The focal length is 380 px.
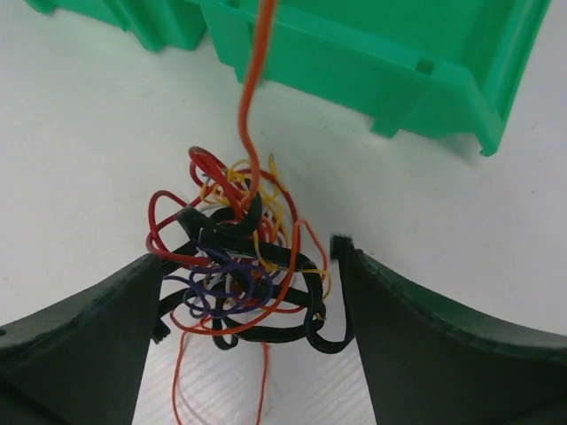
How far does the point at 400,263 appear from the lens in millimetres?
229

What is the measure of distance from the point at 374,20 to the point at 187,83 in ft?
0.419

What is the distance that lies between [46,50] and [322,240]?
23.2cm

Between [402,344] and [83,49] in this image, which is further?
[83,49]

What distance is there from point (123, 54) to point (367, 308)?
0.806ft

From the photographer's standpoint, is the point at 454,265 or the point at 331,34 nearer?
the point at 331,34

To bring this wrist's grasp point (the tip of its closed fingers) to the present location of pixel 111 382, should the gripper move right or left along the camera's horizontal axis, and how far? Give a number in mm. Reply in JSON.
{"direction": "left", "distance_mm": 20}

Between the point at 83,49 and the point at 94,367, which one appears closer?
the point at 94,367

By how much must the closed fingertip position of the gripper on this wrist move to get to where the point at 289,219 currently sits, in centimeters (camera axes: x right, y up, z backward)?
(1.5, 1.5, -8.4)

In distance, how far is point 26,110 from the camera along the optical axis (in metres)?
0.250

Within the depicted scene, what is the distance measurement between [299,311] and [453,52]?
18.5cm

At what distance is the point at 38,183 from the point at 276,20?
0.187 m

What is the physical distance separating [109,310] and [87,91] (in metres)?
0.217

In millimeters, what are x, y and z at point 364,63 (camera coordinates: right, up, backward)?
(37, 69, -180)

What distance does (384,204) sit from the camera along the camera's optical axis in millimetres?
234

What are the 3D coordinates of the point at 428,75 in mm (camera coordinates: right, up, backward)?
(61, 58, -165)

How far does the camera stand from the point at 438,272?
228 mm

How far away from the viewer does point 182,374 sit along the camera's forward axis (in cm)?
22.1

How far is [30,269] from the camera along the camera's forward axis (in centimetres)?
23.2

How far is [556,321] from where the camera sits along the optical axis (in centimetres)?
22.2

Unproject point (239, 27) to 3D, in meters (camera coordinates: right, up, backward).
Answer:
(-0.021, 0.089, -0.184)

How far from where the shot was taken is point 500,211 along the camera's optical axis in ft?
0.763

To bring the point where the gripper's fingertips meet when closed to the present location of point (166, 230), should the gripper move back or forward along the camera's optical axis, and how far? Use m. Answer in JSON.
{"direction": "forward", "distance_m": 0.086}

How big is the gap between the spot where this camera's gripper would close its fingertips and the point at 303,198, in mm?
94

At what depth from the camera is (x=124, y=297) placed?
0.095 meters

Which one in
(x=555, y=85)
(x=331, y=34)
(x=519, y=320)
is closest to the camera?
(x=331, y=34)

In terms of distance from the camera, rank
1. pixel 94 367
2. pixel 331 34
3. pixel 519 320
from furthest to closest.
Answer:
pixel 519 320, pixel 331 34, pixel 94 367
